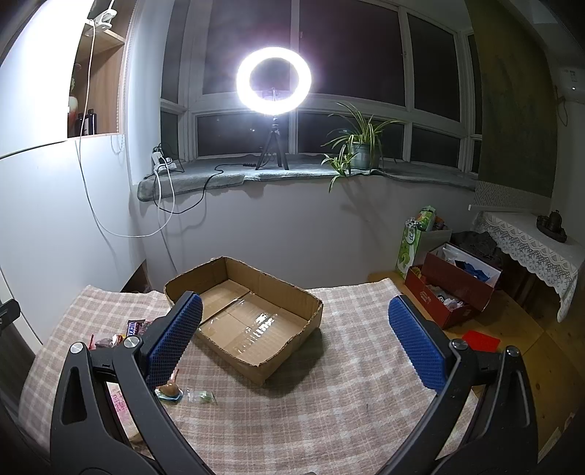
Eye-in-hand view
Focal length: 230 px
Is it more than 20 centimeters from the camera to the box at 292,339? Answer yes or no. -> Yes
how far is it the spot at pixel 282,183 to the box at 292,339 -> Approx. 58.2 centimeters
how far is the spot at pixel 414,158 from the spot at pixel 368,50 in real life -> Approx. 93.8 centimeters
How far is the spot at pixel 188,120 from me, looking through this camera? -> Approx. 125.7 centimeters
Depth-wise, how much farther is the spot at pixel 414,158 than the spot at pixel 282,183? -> Approx. 80.6 centimeters
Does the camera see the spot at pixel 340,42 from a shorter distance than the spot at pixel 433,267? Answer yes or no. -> No
